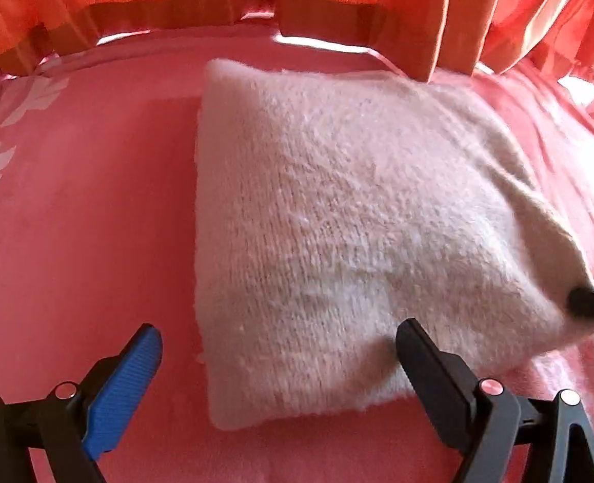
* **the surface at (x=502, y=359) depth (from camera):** 12.8 centimetres
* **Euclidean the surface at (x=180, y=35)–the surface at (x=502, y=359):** 50.8 centimetres
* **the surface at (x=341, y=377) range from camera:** 11.2 centimetres
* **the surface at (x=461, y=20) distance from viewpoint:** 31.6 centimetres
